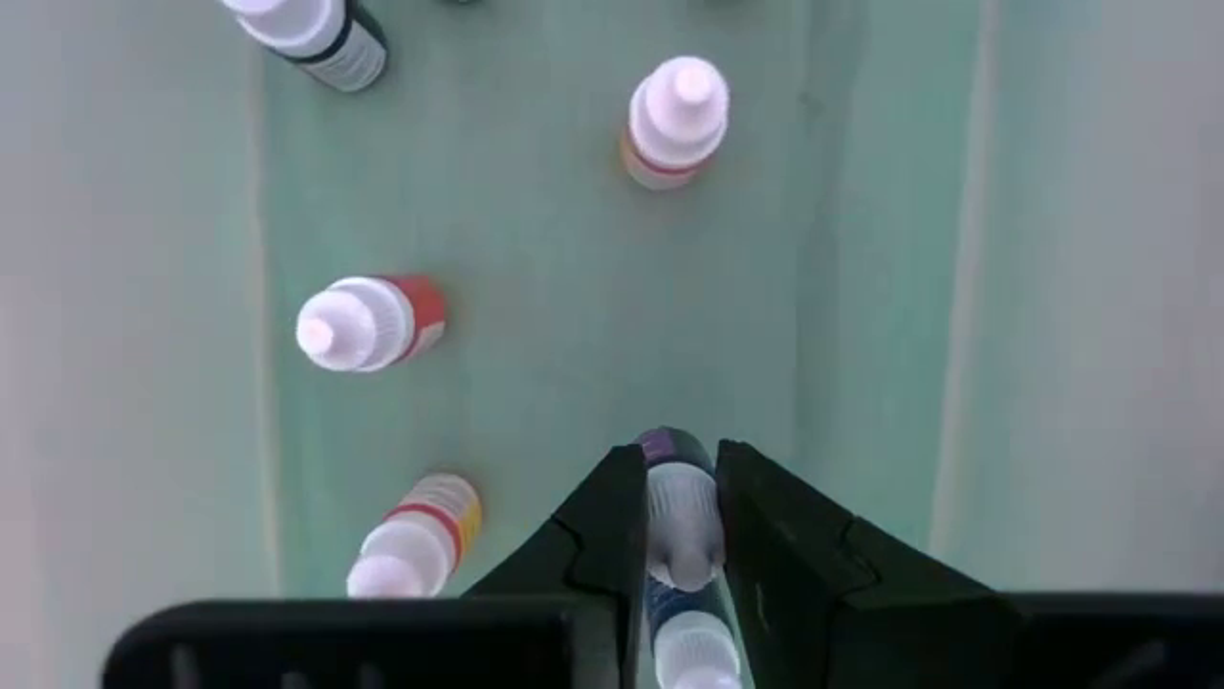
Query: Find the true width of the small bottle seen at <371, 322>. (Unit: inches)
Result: 0.7
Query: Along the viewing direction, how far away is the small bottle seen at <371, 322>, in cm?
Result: 11.1
